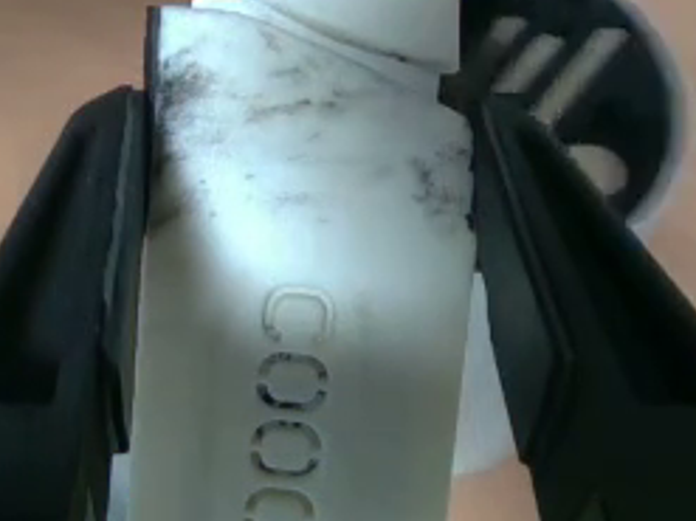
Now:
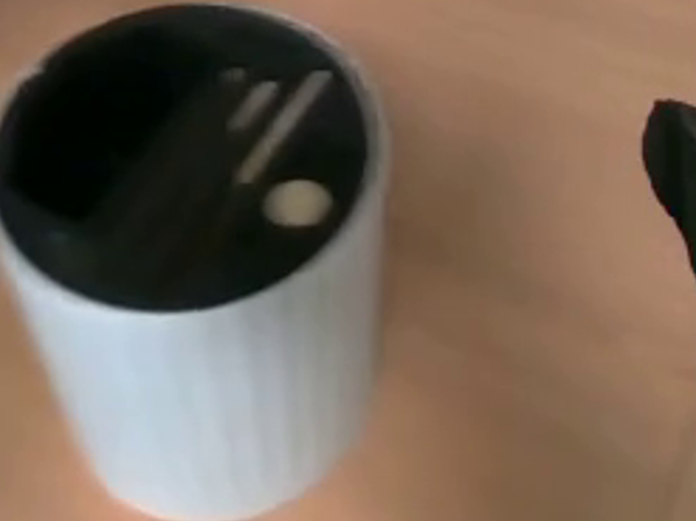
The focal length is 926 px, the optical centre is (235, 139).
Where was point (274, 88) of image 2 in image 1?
[558, 44]
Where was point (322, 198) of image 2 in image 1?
[618, 166]
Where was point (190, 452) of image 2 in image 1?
hidden
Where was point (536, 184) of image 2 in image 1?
out of view
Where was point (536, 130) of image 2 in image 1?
out of view
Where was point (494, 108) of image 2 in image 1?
out of view
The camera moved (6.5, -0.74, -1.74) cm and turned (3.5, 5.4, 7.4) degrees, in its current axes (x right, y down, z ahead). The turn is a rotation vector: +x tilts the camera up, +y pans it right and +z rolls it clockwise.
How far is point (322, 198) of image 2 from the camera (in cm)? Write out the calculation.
In image 1: (618, 166)
Lens distortion: small
With the camera's turn undone = (618, 166) rotated by (-3.5, -5.4, -7.4) degrees = (524, 178)
Disparity in x = 524 - 322 = 202 px
Pixels from centre = 524 - 235 = 289 px
Depth = (focal length * move right - pixels from centre * move ahead) / disparity = (926 * 6.5 - 289 * (-1.74)) / 202 = (6019 - (-502.86)) / 202 = 6521.86 / 202 = 32.3 cm
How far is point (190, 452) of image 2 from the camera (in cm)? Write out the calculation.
In image 1: hidden, so can't triangulate
Estimated depth ~ 36.4 cm
